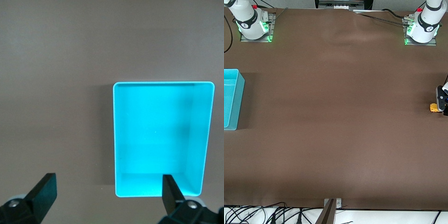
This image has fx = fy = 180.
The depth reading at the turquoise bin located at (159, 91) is 0.521 m.
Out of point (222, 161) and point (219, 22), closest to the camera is point (219, 22).
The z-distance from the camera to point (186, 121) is 0.536 m.
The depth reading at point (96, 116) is 0.550 m.
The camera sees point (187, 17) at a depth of 0.468 m.
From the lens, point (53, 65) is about 0.521 m away.
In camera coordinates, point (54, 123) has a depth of 0.564 m.
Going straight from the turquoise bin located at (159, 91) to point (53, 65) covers 0.311 m.
